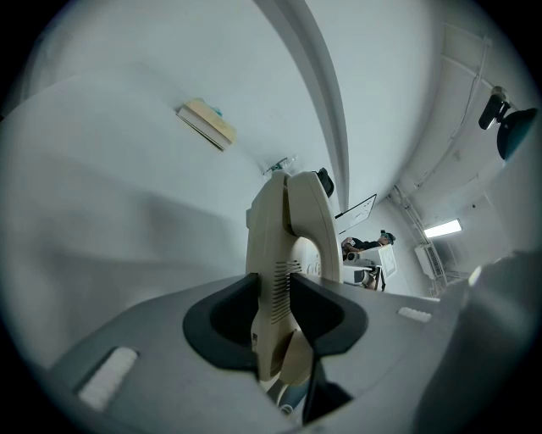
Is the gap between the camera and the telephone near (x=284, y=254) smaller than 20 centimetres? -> Yes.
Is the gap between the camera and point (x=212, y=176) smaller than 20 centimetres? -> No.
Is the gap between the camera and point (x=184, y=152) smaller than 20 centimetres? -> No.
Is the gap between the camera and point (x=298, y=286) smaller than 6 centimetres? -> No.
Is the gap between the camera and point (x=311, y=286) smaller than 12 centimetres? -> Yes.
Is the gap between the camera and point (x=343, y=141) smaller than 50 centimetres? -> No.
